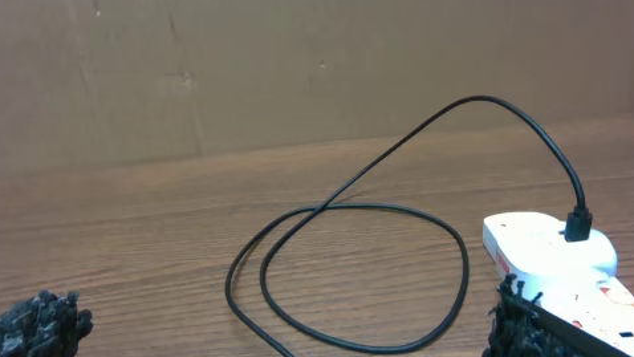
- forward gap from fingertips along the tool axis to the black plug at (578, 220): 17cm.
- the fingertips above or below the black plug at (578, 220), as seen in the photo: Below.
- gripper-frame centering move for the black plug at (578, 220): 19cm right, 8cm down.
